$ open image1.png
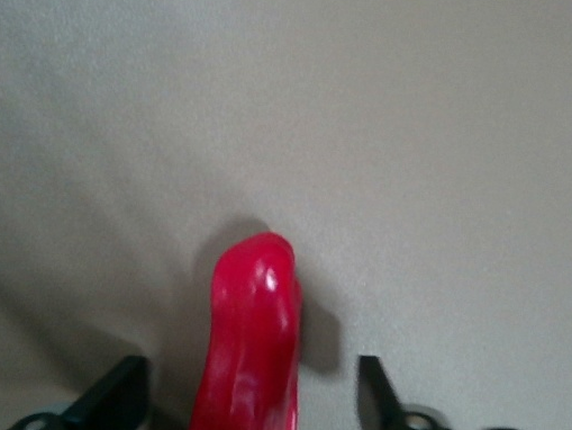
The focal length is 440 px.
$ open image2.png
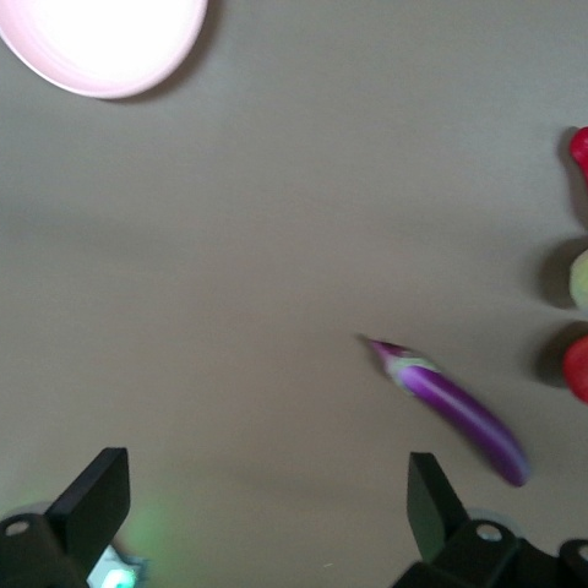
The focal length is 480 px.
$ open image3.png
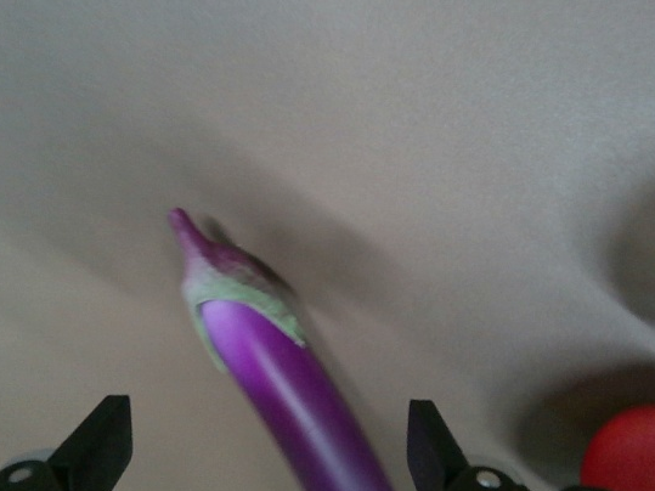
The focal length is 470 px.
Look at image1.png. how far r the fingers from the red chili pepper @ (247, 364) About 4.4 centimetres.
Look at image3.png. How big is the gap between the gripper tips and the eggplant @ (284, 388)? Approximately 4.0 centimetres.
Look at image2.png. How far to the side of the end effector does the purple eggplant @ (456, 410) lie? 17.6 centimetres to the right, roughly.
